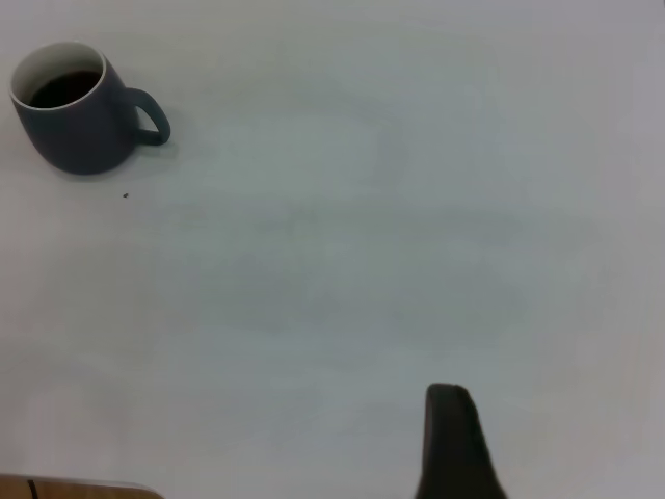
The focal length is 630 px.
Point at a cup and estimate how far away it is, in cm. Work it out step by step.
Pixel: (75, 106)
Edge pixels: (56, 43), (116, 166)
Apparent size = sqrt((116 - 56)**2 + (166 - 43)**2) = 137 px
Physical size ~ 11.8 cm
Distance from the camera = focal length * physical size / apparent size = 630 * 11.8 / 137 = 54.3 cm
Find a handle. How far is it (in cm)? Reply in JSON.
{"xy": [137, 98], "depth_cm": 54.9}
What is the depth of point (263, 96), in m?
0.626
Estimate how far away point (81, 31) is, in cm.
67.1
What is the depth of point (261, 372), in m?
0.484
